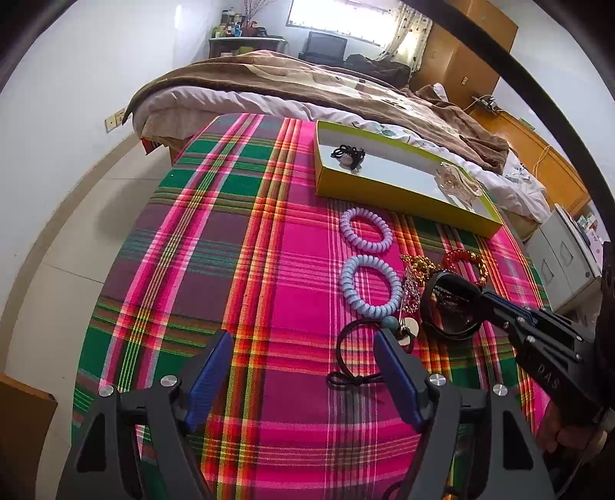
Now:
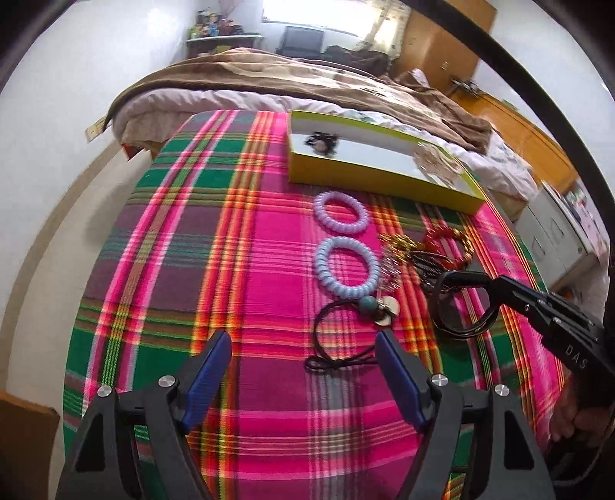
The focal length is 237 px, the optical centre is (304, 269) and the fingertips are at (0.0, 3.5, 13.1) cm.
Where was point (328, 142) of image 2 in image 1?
[355, 157]
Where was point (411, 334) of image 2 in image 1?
[426, 354]
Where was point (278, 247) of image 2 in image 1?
[305, 262]
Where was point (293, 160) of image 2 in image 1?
[322, 174]
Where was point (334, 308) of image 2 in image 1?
[358, 326]
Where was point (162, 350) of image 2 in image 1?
[183, 358]
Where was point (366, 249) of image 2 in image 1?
[389, 269]
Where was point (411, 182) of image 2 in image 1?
[433, 202]
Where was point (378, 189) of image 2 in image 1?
[401, 208]
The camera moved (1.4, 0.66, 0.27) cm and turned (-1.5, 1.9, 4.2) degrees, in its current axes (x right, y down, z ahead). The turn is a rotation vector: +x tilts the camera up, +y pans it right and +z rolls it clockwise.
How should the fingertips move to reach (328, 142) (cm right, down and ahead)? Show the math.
Match in image 1: (355, 157)
Lens distortion: too large to triangulate
Depth ≈ 27.0 cm
Right of the camera ≈ 3.1 cm
Down from the camera ≈ -16.1 cm
Offset = (right, down, depth) − fingertips = (3.1, -16.1, 27.0) − (0.0, 3.5, 13.1) = (3.1, -19.6, 13.9) cm
Between the fingers? no
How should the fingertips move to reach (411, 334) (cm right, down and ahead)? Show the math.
Match in image 1: (426, 354)
Lens distortion: too large to triangulate
Depth ≈ 15.9 cm
Right of the camera ≈ 7.9 cm
Down from the camera ≈ 4.9 cm
Offset = (right, down, depth) − fingertips = (7.9, 4.9, 15.9) − (0.0, 3.5, 13.1) = (7.9, 1.4, 2.8) cm
Between the fingers? no
